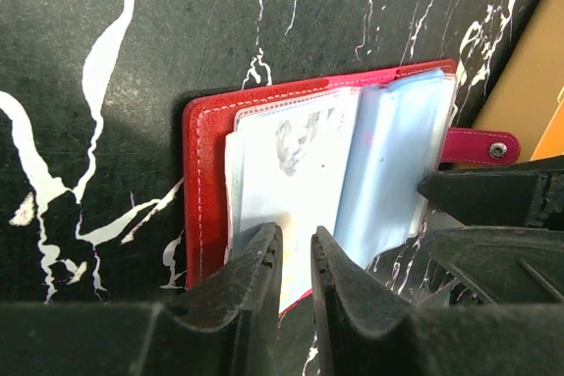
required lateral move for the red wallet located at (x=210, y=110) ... left
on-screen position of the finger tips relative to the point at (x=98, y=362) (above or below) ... above
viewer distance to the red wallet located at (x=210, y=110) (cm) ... 11.4
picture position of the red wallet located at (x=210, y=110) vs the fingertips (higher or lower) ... higher
